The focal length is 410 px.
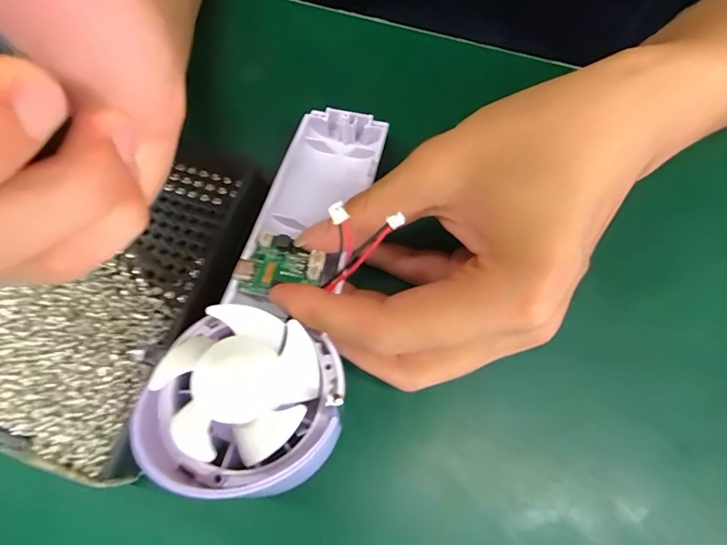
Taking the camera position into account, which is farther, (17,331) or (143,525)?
(143,525)

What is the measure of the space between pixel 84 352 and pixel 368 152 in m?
0.149

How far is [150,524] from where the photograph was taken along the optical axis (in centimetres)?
48.7

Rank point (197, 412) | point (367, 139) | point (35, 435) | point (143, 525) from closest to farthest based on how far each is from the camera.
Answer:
1. point (197, 412)
2. point (35, 435)
3. point (367, 139)
4. point (143, 525)

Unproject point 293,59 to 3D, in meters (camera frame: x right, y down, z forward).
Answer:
(-0.043, -0.131, 0.254)

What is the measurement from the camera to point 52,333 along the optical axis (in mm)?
159

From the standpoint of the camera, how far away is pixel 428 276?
17.8 centimetres

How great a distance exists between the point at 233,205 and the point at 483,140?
0.112 metres

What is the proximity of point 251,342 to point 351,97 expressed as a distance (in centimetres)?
19.1

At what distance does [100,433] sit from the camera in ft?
0.479

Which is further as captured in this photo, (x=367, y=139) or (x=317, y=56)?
(x=317, y=56)

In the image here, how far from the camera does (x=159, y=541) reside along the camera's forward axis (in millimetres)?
481

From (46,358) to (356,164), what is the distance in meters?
0.152

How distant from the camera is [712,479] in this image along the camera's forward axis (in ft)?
0.798

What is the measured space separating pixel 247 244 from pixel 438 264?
8.1 centimetres

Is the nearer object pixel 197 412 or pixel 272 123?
pixel 197 412

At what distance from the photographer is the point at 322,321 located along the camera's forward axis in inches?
5.45

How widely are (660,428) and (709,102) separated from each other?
24.4 cm

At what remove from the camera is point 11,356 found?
153 mm

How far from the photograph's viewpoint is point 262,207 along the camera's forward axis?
181 mm

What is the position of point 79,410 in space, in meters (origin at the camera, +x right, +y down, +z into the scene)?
(-0.101, 0.049, 0.147)

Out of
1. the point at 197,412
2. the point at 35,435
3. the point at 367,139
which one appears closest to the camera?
the point at 197,412

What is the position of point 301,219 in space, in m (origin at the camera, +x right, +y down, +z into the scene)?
(-0.028, -0.024, 0.188)
